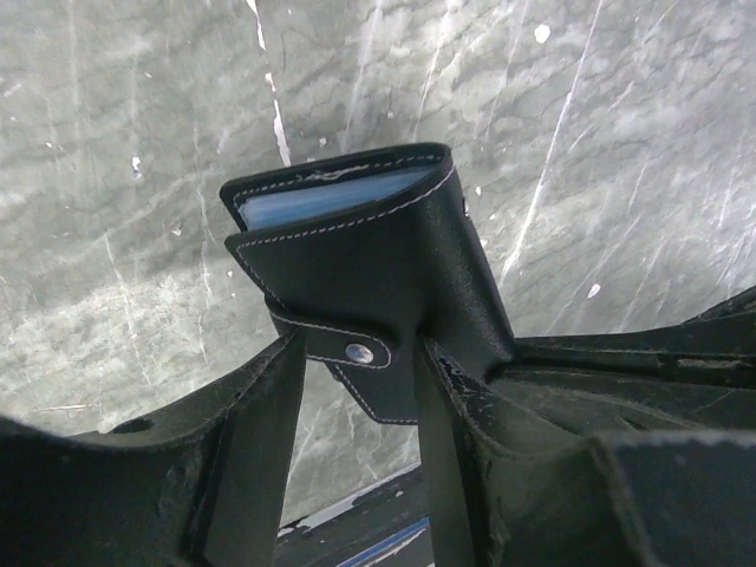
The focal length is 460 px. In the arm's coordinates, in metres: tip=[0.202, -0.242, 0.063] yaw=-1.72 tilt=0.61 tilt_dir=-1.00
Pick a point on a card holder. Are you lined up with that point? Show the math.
Card holder: at (358, 245)
Going straight down, the gripper lands at: (380, 344)
Error right in the picture: about -0.009 m
Error up in the picture: about 0.039 m
Picture right, in the arm's axes = (cos(yaw), sin(yaw)) = (cos(-1.72), sin(-1.72)) = (-0.149, -0.989)
Picture up, in the arm's axes = (-sin(yaw), cos(yaw)) = (0.989, -0.149)
Move = error right * picture right + error up * picture up = -0.009 * (-0.149, -0.989) + 0.039 * (0.989, -0.149) = (0.040, 0.003) m
New position = tip + move = (0.202, -0.242) + (0.040, 0.003) = (0.242, -0.239) m
Distance to move = sqrt(0.040^2 + 0.003^2) = 0.040 m
Lined up (within 0.02 m)? 0.040 >= 0.02, so no
